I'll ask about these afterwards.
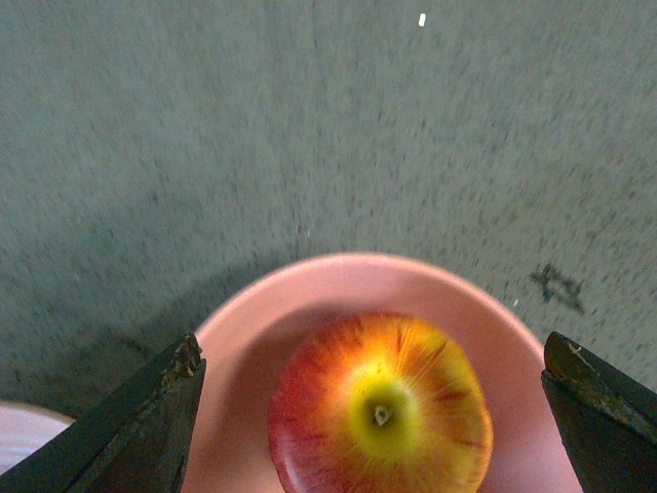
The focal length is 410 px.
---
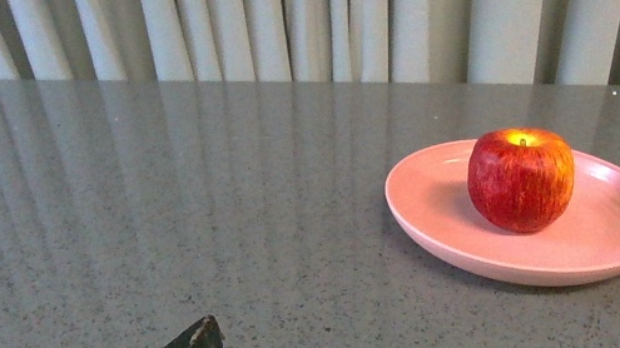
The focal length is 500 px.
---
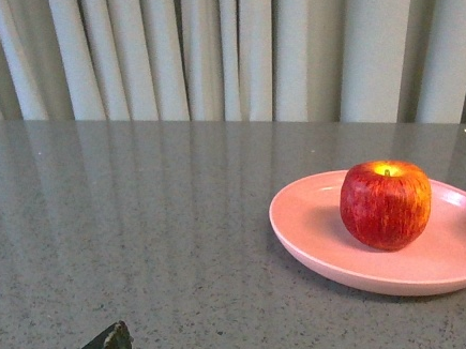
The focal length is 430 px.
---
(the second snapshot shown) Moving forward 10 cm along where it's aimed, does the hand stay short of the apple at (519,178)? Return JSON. {"answer": true}
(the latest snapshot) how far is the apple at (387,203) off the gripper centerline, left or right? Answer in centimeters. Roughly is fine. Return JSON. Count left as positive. {"left_cm": -8}
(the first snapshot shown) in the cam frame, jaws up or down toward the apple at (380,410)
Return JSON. {"answer": "down"}
